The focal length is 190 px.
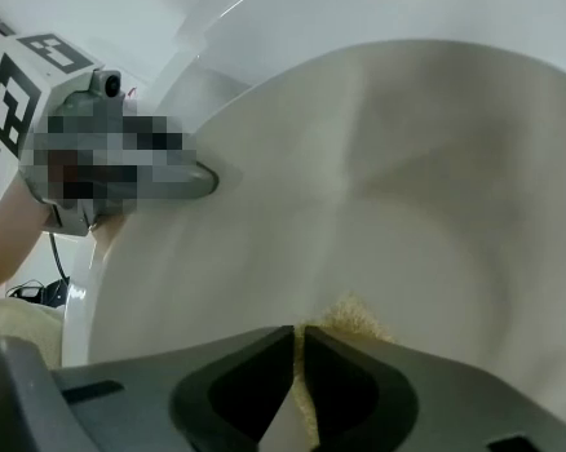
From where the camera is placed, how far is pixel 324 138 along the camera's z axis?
0.140 m

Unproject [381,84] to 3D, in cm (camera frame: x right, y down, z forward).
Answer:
(6.1, -9.1, 9.9)

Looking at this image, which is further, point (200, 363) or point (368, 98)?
point (368, 98)

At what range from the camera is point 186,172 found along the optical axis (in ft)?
0.412

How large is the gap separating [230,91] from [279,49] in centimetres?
11.0

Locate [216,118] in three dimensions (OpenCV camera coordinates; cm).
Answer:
(-5.6, -8.8, 14.6)

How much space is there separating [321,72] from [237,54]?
4.85 inches

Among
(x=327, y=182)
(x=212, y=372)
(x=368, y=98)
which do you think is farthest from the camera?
(x=327, y=182)

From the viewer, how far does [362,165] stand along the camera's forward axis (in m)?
0.136

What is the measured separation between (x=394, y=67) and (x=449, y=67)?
0.107 feet

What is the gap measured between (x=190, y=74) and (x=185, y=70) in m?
0.011

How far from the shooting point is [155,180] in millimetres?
116

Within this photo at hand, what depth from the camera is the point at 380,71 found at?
94 mm

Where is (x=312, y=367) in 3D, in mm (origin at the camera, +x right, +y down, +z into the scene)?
(15, 79, 94)

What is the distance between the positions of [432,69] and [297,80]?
9.0 cm

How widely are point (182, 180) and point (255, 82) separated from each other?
6.25 inches

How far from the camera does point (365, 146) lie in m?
0.129

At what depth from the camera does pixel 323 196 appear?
153 millimetres

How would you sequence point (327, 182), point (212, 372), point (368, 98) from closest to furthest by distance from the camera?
1. point (212, 372)
2. point (368, 98)
3. point (327, 182)

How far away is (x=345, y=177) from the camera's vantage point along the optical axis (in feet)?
0.473

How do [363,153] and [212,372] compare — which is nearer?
[212,372]

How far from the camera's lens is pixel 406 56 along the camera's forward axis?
0.253 feet
